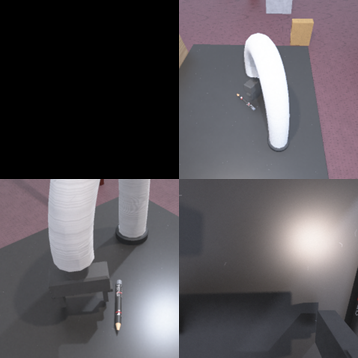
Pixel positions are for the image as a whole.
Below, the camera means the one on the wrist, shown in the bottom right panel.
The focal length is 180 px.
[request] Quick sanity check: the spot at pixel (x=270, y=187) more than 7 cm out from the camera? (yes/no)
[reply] yes
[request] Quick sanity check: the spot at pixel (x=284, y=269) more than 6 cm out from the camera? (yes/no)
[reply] yes
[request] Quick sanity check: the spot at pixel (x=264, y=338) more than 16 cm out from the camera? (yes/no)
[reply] no
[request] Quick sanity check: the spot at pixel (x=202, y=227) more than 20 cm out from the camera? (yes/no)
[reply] no
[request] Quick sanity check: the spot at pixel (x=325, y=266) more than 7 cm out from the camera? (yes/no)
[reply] yes
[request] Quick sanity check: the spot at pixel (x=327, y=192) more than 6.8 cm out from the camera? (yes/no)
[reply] yes
